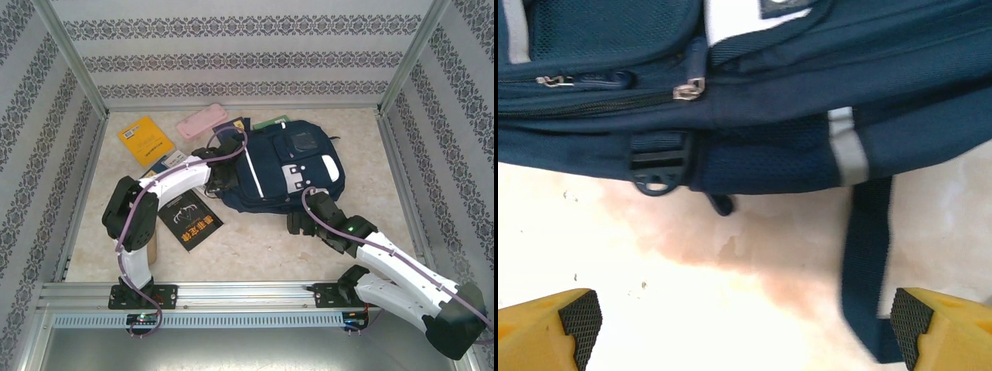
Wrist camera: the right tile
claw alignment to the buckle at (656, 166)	4.8 centimetres to the left, 1.2 centimetres up.
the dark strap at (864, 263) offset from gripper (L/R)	6.8 centimetres to the right.
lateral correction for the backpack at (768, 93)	Right.
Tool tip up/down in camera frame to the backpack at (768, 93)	Up.
